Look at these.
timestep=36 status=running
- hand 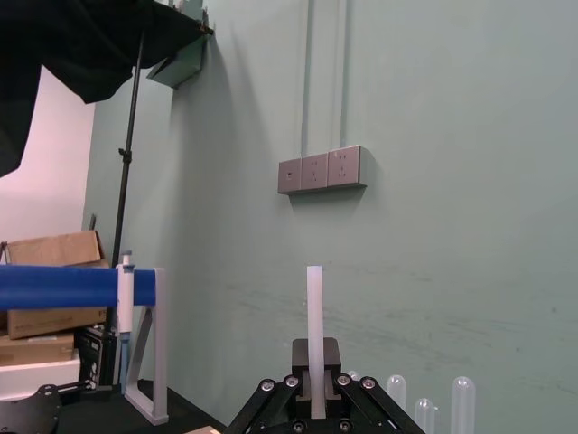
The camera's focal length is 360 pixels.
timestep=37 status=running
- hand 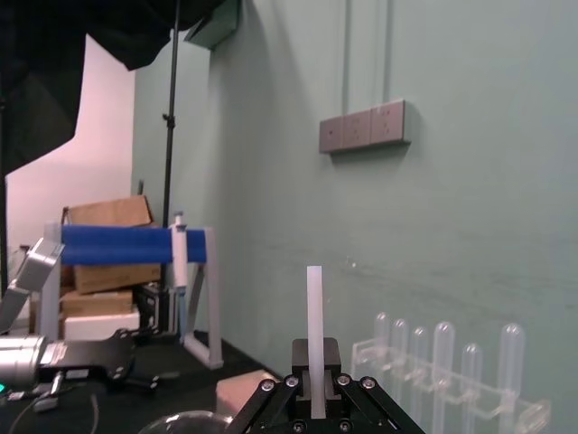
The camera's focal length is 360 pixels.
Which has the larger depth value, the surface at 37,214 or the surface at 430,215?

surface at 37,214

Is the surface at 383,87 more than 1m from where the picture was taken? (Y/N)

N

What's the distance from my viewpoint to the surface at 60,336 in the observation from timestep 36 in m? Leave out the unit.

1.594

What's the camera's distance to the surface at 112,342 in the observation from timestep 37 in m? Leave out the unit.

0.446

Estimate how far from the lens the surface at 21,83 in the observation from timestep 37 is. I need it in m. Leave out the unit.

1.097

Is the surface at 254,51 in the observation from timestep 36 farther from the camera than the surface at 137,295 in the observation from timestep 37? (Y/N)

N

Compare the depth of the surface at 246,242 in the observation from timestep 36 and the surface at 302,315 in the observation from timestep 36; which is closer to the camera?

surface at 302,315 in the observation from timestep 36

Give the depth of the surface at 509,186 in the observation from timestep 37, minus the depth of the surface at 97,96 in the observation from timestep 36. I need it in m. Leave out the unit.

-0.632

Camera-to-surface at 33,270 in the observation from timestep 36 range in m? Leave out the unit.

0.556

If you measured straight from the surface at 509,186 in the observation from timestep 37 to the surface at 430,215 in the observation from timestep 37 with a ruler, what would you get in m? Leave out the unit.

0.160

